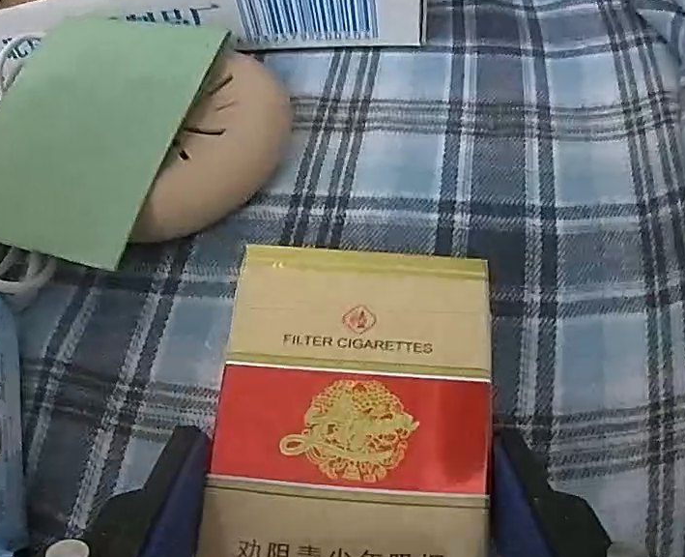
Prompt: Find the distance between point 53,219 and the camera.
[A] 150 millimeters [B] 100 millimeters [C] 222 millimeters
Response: A

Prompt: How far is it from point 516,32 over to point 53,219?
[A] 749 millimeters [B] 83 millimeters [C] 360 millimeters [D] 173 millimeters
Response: D

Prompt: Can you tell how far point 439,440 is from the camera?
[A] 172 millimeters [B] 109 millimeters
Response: B

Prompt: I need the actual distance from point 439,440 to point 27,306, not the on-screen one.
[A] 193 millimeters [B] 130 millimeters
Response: B

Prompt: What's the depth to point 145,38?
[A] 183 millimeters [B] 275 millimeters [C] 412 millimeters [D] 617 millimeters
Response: A

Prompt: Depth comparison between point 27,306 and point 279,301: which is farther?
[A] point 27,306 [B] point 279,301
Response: A

